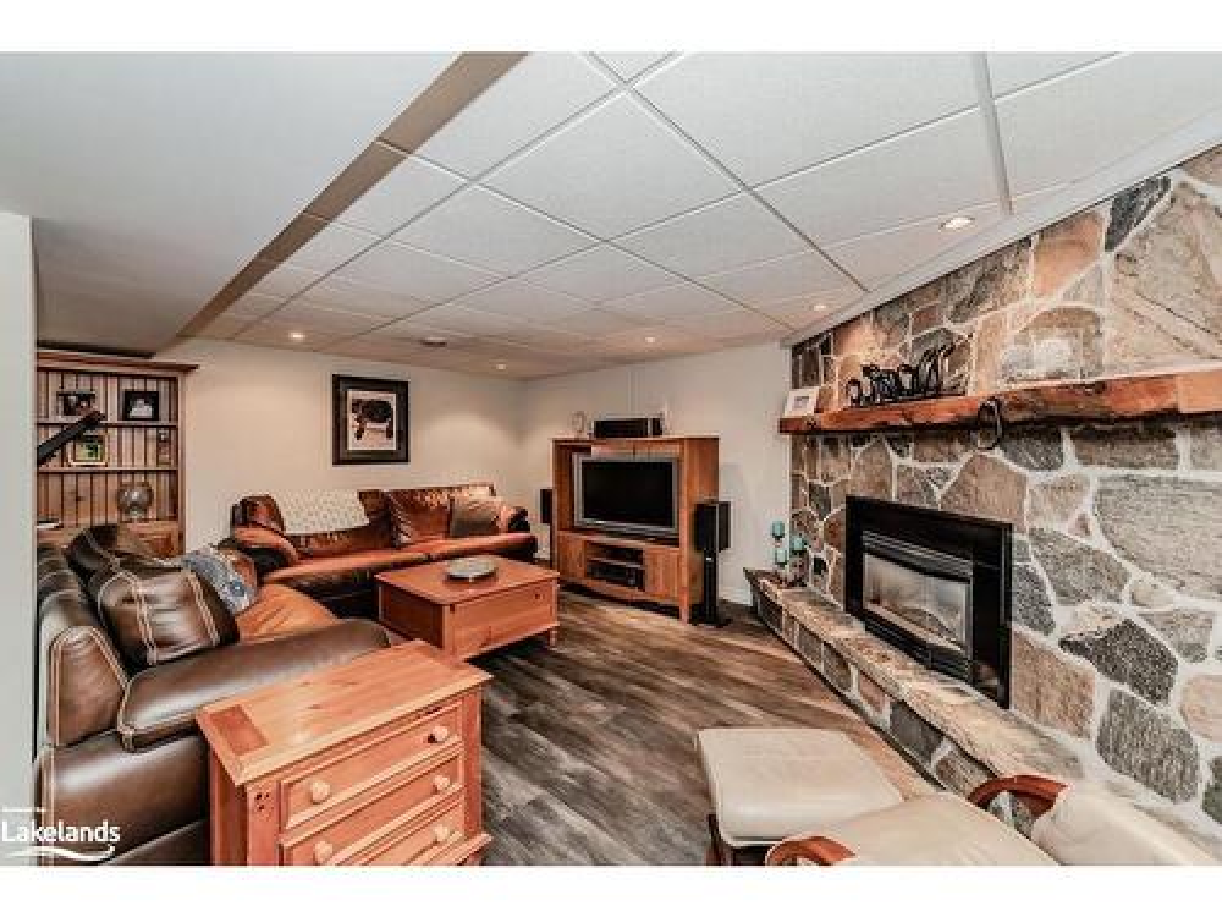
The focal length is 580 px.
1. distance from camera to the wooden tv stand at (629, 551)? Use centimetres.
422.5 centimetres
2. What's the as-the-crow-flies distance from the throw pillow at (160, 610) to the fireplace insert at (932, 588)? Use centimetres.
287.5 centimetres
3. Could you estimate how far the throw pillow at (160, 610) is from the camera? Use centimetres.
177.1 centimetres
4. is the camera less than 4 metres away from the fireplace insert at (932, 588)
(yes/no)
yes
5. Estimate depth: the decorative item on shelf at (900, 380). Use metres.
2.657 metres
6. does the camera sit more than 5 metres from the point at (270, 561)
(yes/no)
no
